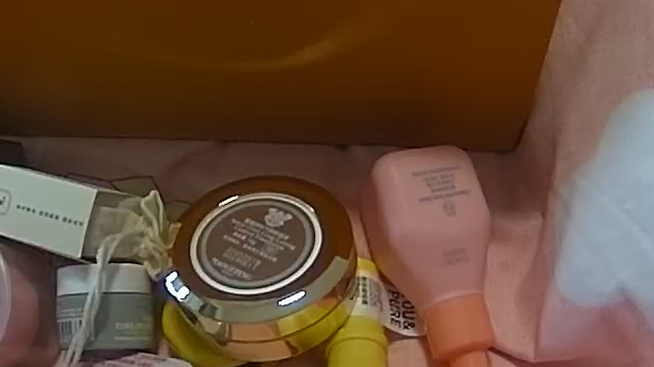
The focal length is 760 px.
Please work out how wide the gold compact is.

Approx. 70 mm.

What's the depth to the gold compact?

Approx. 285 mm.

